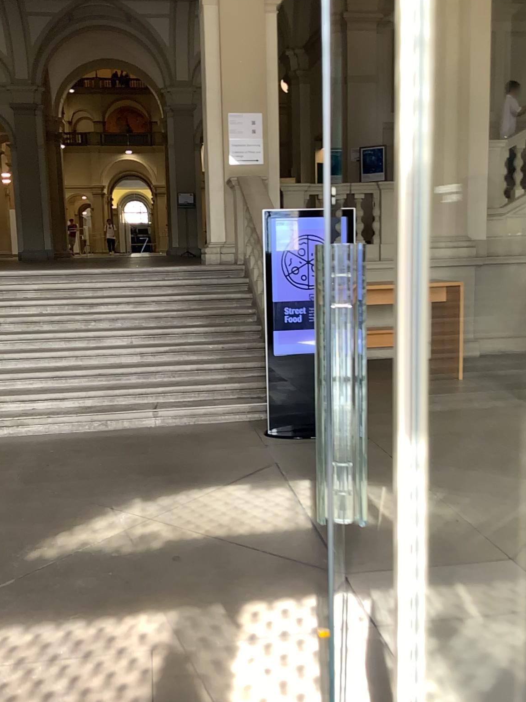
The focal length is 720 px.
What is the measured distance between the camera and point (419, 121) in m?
1.61

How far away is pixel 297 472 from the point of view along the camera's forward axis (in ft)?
16.2

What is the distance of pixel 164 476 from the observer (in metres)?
4.85

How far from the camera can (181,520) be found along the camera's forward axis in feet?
13.4

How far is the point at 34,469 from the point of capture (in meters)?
4.98

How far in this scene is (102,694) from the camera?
2511mm

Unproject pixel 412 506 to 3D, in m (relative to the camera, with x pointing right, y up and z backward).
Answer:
(0.34, -0.36, -1.66)

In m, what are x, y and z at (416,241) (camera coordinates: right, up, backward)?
(0.34, 0.24, -1.61)

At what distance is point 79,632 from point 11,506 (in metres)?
1.60

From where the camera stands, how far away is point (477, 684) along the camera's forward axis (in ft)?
8.36

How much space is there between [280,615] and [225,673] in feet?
1.51

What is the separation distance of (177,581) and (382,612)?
94cm

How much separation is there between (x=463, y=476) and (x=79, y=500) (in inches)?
96.1

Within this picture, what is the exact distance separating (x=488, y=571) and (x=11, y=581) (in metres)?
2.22

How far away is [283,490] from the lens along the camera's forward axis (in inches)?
180

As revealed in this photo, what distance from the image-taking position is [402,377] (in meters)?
1.64

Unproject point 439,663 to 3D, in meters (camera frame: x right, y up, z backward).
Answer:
(0.65, -1.14, -2.67)
